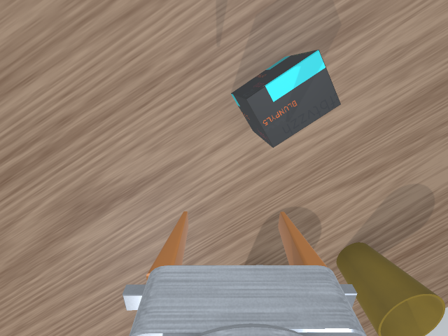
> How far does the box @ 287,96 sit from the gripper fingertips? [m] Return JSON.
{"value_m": 0.115}
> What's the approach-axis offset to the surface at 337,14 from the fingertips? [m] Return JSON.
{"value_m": 0.164}
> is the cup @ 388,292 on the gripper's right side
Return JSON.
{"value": true}
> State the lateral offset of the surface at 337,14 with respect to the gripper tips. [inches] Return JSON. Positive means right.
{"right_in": 4.6}
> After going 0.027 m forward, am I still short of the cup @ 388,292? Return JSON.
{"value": true}
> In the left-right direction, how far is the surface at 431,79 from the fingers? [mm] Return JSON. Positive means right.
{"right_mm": 257}
